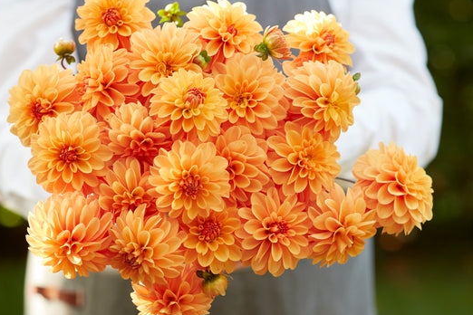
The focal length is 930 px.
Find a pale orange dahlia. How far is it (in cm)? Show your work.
Position in the image: (395, 188)
Opposite edges: (371, 149), (419, 228)
Apparent span = sqrt((419 - 371)^2 + (228 - 149)^2) = 92 px
True span ≈ 8.8 cm
Distance from the camera = focal length * true span / apparent span = 930 * 8.8 / 92 = 89.0 cm
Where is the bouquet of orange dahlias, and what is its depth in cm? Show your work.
Position in the image: (200, 152)
Opposite edges: (12, 130), (429, 177)
Apparent span = sqrt((429 - 12)^2 + (177 - 130)^2) = 420 px
True span ≈ 39.2 cm
Distance from the camera = focal length * true span / apparent span = 930 * 39.2 / 420 = 86.8 cm
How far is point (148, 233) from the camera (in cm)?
82.5
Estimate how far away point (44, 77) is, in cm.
89.9
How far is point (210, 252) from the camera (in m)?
0.852
